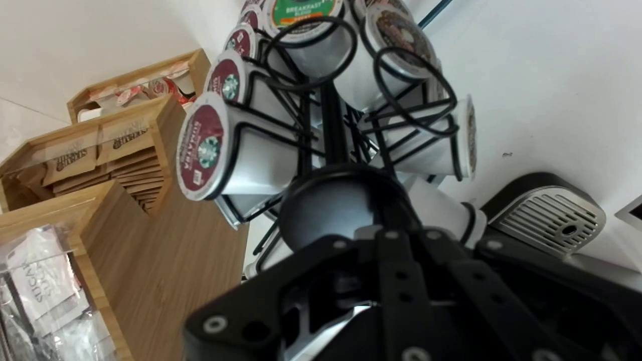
Range to point (479, 203)? Use a full sentence.
Answer:
Measured from the camera, point (479, 203) is 643mm away.
From the camera, how far is point (120, 132)? Use a full sentence.
Answer:
Point (120, 132) sits 346mm from the camera.
what depth is point (340, 124) at
Use a full sentence.
Answer:
Along the camera's viewing axis, point (340, 124) is 201mm out.
